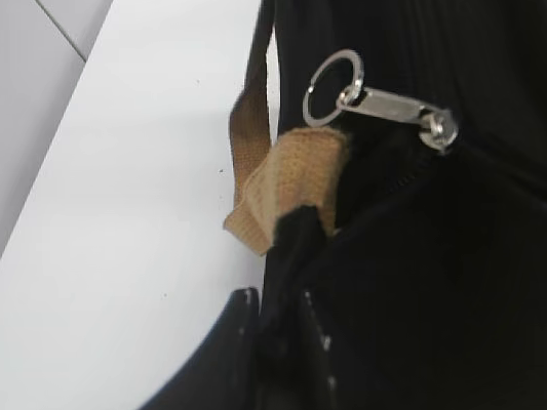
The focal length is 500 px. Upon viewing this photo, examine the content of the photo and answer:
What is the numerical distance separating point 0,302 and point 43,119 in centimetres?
14.2

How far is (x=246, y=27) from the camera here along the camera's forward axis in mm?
351

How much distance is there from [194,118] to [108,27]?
0.125 meters

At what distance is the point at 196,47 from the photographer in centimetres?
35.3

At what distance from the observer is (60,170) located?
0.330 metres

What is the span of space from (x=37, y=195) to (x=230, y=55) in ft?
0.512

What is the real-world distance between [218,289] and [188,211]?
2.07 inches

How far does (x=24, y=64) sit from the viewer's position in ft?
1.215

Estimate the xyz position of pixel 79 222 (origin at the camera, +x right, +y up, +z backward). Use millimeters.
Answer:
(-118, -11, -308)

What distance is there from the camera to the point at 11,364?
27.0 centimetres

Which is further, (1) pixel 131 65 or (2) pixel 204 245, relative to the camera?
(1) pixel 131 65

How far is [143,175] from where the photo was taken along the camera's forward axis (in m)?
0.313

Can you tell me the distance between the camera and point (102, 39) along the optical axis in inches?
14.96

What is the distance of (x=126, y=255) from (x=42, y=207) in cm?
7.4

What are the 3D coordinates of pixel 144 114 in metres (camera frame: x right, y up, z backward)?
(-0.087, 0.061, -0.336)

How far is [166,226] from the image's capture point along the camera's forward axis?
292 mm

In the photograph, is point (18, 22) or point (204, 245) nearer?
point (204, 245)

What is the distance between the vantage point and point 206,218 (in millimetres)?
288

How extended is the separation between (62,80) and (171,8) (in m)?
0.100

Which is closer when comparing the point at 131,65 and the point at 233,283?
the point at 233,283

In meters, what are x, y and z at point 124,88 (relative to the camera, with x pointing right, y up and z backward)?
(-0.104, 0.082, -0.352)
